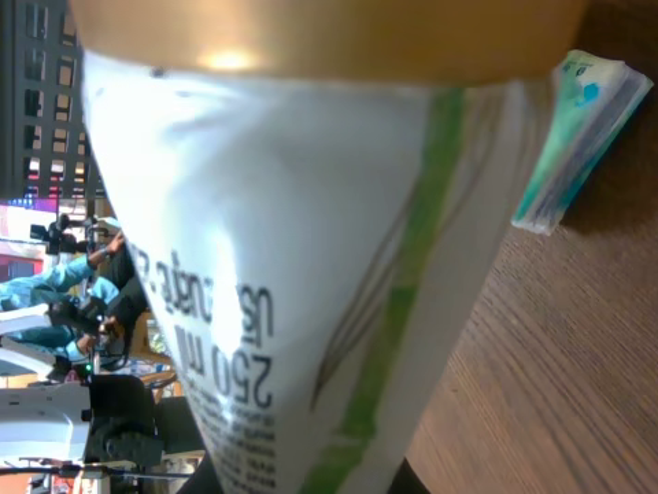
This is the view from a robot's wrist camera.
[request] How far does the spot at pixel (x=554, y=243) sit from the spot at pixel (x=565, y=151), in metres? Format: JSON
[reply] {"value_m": 0.051}
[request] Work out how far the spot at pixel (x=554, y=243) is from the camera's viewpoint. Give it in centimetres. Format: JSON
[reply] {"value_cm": 22.4}
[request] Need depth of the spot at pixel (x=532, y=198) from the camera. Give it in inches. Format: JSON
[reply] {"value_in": 7.9}
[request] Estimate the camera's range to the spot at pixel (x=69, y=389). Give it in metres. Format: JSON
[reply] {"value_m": 0.436}
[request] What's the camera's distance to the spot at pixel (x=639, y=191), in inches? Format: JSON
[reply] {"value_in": 7.7}
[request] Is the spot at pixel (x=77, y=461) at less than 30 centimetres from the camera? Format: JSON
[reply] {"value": false}
